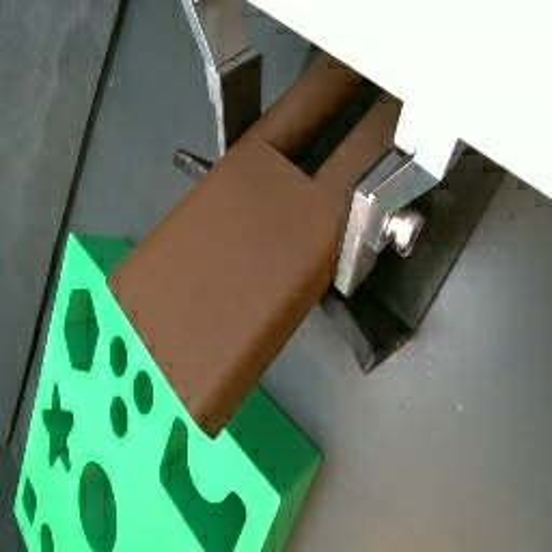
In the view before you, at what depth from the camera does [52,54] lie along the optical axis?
12.24 inches

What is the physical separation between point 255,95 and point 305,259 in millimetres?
76

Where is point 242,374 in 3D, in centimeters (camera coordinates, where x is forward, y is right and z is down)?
(10.7, -0.9, 2.3)

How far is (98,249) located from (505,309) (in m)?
0.275

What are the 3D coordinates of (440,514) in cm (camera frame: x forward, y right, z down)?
(16.8, 8.6, 8.9)

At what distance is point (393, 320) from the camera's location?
16.2 centimetres

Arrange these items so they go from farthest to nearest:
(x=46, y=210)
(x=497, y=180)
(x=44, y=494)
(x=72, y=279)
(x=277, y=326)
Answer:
(x=46, y=210) > (x=44, y=494) > (x=72, y=279) > (x=497, y=180) > (x=277, y=326)

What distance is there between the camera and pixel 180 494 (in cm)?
20.9

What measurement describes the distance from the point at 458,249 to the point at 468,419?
0.062 meters

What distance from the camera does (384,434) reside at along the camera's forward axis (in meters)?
0.183

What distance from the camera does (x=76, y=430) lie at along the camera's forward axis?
26.5 cm

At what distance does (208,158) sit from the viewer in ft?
0.840

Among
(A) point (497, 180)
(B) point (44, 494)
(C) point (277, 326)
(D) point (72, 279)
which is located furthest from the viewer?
(B) point (44, 494)

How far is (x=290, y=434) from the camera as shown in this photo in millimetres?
204

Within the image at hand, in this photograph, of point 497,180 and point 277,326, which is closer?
point 277,326

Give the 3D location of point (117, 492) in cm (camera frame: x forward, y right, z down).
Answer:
(23.5, -10.7, 11.3)

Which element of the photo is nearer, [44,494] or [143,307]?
[143,307]

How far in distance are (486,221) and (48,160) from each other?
1.251ft

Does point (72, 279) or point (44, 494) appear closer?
point (72, 279)

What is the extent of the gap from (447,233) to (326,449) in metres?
0.114

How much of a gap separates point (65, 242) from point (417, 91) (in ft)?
1.299

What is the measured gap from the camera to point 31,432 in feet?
1.015

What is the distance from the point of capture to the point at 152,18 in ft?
0.964
